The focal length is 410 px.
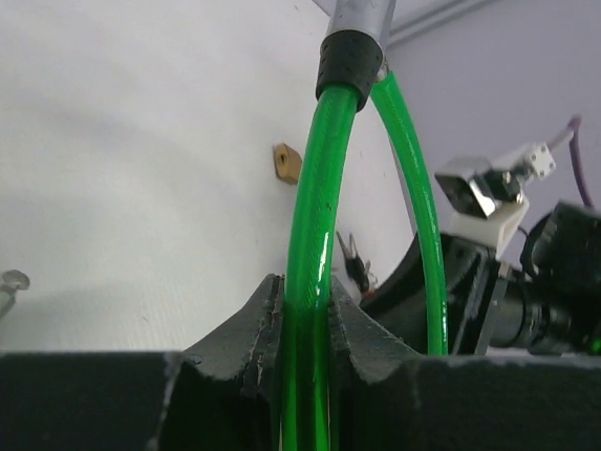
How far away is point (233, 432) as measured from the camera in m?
0.055

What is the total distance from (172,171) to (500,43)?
24.35 inches

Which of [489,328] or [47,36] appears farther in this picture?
[489,328]

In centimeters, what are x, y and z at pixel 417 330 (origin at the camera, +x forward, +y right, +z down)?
(27.1, 7.8, 7.0)

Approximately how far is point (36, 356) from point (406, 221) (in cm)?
65.1

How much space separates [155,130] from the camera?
0.236m

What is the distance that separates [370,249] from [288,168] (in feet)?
0.634

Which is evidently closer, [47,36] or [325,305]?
[325,305]

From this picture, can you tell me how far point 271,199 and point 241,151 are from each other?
1.74 inches

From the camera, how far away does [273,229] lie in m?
0.318

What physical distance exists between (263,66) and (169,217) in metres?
0.200

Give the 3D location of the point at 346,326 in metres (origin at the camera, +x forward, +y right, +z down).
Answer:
(0.093, 0.010, 0.023)

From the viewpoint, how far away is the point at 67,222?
0.583ft

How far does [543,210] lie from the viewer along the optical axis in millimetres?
627

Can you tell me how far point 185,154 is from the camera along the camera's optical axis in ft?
0.828

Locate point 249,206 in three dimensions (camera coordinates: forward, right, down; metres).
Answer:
(0.297, -0.037, -0.014)

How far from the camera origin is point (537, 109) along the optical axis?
62.5cm

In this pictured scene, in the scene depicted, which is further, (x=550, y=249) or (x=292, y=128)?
(x=292, y=128)

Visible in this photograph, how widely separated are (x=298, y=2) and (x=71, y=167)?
1.277ft

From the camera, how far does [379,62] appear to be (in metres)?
0.122

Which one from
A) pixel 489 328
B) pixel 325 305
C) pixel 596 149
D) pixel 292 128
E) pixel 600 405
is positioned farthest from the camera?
pixel 596 149

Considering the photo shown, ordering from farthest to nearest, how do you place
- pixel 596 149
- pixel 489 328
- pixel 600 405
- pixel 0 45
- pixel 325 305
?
1. pixel 596 149
2. pixel 489 328
3. pixel 0 45
4. pixel 325 305
5. pixel 600 405

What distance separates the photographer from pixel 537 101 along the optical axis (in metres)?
0.625
